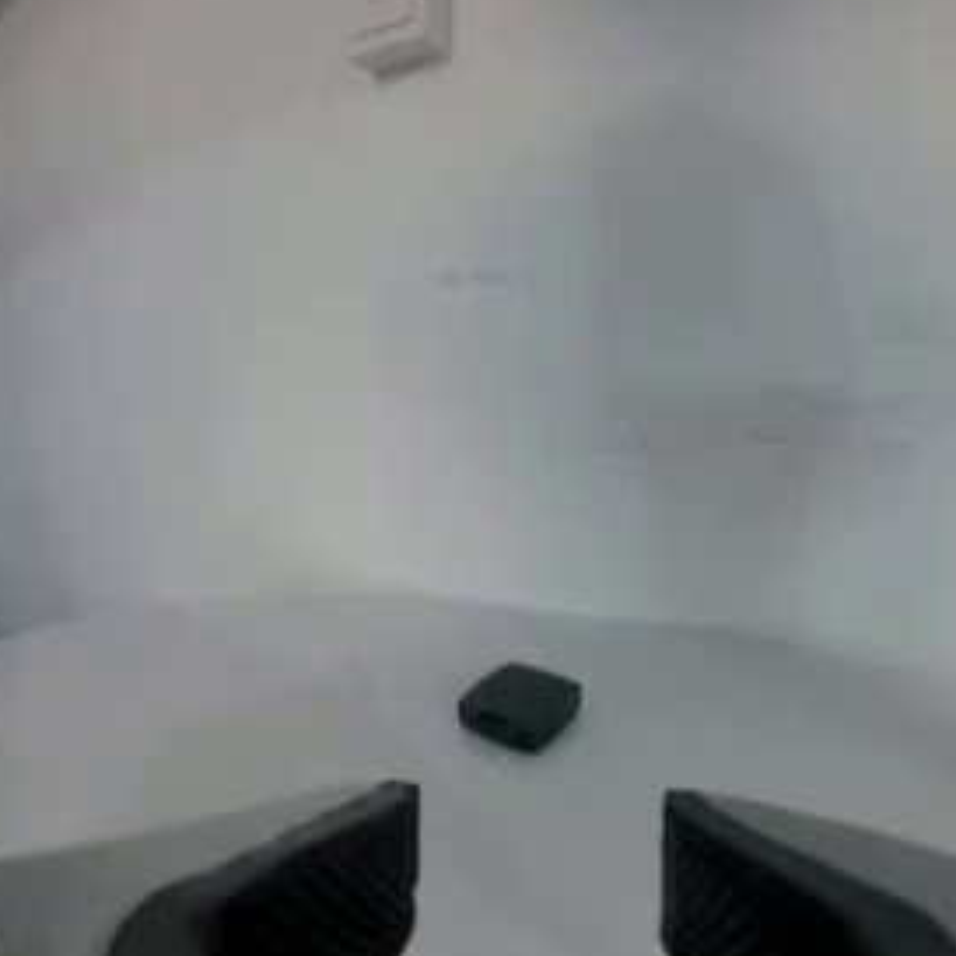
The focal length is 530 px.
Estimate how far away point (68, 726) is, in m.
0.32
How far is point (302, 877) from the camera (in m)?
0.06
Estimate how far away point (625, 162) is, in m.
0.39
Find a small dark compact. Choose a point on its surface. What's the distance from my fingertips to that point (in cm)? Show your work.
Where the fingertips would meet: pixel (507, 779), depth ≈ 10.7 cm
Small dark compact: pixel (516, 702), depth ≈ 34.0 cm
Forward = object depth - fingertip depth = 34.0 - 10.7 = 23.3 cm
Right of the fingertips ≈ -0.8 cm
Down from the fingertips ≈ 6.0 cm
Total distance = √(forward² + right² + down²) = √(23.3² + (-0.8)² + 6.0²) = 24.1 cm
